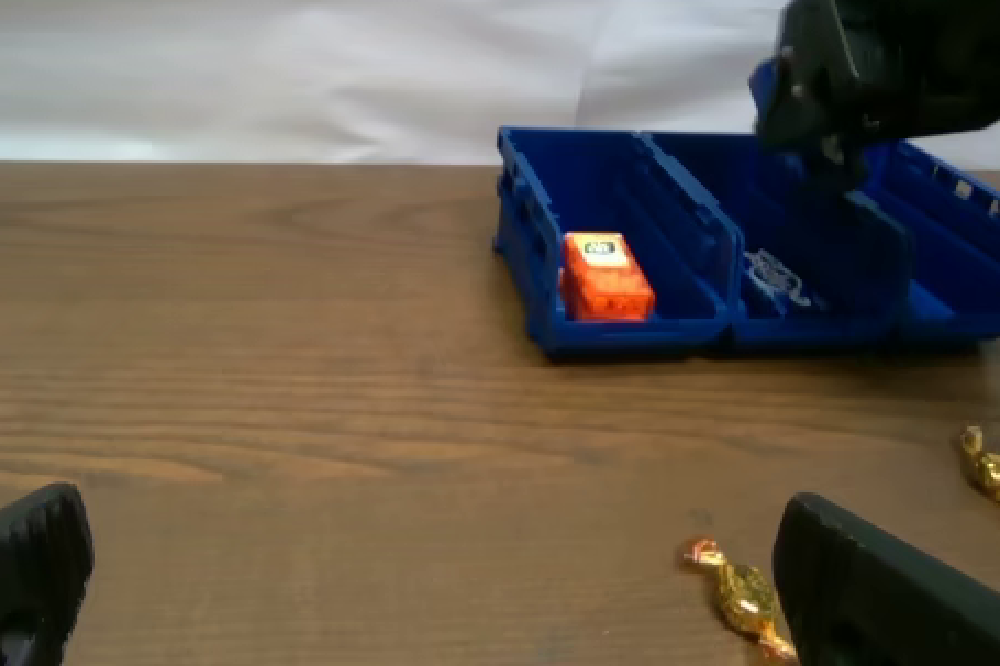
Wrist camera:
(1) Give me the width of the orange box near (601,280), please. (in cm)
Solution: 4.5 cm
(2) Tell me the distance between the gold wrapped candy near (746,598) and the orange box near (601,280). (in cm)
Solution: 17.5 cm
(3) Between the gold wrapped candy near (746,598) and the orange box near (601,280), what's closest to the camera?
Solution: The gold wrapped candy
